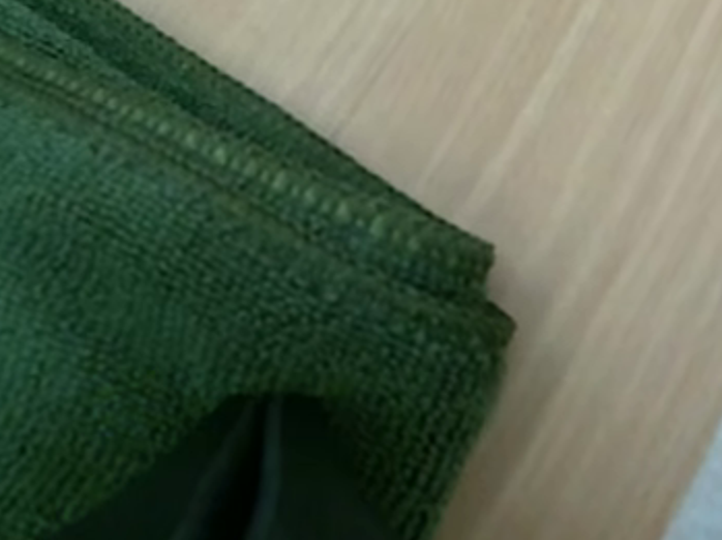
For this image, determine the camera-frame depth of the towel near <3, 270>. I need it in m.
0.114 meters
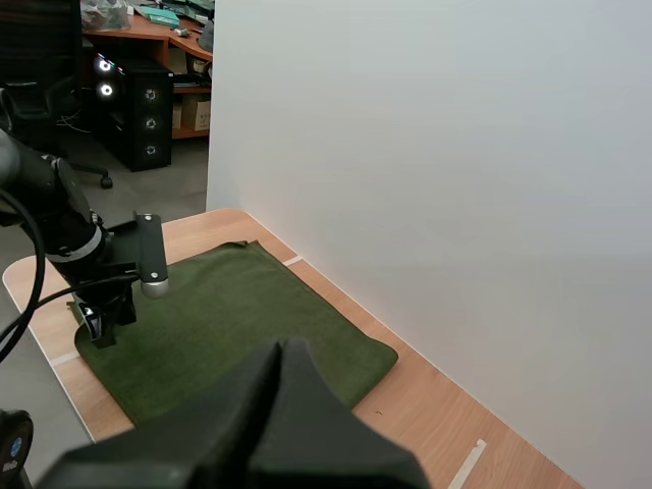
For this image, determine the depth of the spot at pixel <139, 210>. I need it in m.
2.007 meters
